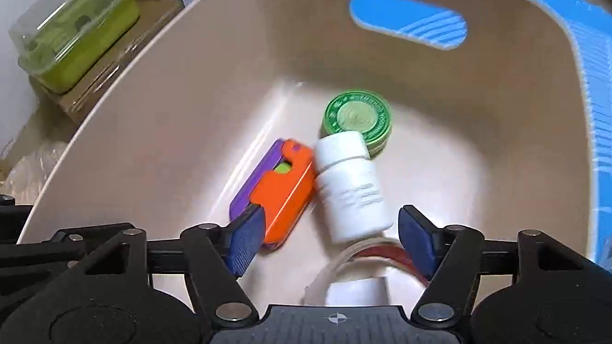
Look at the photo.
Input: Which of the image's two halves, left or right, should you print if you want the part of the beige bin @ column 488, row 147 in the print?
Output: right
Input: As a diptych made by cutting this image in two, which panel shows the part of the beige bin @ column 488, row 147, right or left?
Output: right
